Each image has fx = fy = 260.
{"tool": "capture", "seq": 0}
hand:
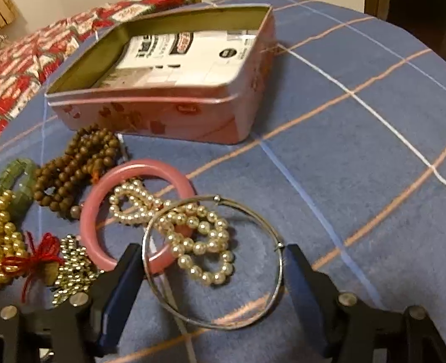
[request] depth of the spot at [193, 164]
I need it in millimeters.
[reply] Approximately 173 mm.
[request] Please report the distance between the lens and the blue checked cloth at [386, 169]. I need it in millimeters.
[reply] Approximately 141 mm.
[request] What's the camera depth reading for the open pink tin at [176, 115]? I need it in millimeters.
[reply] Approximately 167 mm.
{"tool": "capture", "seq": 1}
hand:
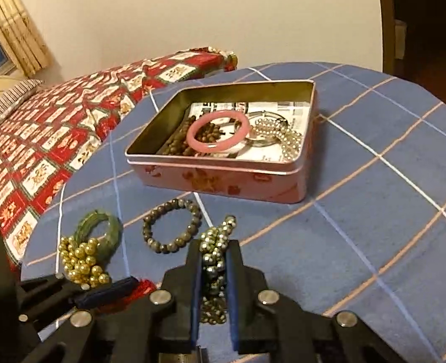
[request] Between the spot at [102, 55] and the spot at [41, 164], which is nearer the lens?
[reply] The spot at [41, 164].
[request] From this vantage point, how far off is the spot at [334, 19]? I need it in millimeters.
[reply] Approximately 1049 mm.
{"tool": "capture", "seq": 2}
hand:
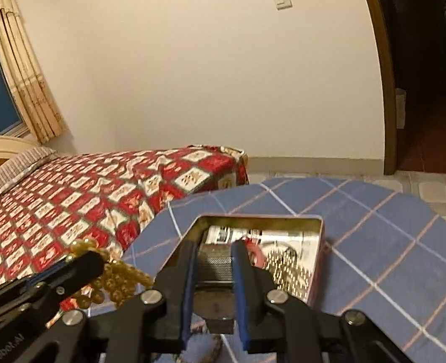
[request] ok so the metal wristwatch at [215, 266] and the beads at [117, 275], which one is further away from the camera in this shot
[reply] The beads.
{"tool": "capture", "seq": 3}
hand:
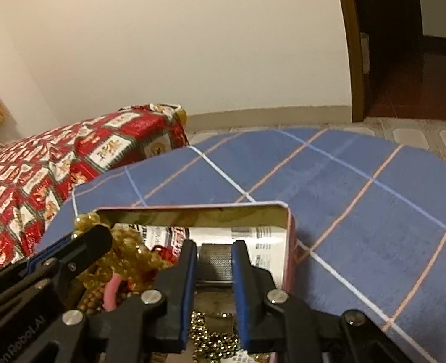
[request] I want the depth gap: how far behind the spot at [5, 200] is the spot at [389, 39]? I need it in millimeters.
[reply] Approximately 1455 mm.
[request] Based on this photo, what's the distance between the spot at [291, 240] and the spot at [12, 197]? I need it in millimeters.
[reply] Approximately 608 mm.
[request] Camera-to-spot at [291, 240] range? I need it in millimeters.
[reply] Approximately 162 mm.
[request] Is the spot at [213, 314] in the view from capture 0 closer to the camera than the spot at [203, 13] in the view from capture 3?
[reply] Yes.
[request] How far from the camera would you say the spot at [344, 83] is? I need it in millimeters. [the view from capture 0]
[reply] Approximately 191 mm.
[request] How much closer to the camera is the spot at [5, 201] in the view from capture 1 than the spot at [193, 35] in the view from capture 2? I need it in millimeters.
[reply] 1021 mm.
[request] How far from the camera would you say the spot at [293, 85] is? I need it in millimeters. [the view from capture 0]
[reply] Approximately 200 mm.
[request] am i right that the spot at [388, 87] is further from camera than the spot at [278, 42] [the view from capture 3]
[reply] Yes.
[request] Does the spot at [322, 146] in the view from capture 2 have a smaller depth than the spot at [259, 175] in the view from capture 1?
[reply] No.
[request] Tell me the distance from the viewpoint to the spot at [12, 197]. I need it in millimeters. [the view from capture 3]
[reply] Approximately 451 mm.
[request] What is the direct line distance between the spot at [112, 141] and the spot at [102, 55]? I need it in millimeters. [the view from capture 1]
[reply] Approximately 2126 mm.
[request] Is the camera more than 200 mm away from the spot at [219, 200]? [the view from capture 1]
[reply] Yes.
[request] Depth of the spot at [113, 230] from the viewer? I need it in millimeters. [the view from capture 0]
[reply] Approximately 155 mm.
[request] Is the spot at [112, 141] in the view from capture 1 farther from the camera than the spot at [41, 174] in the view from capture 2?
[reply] No.
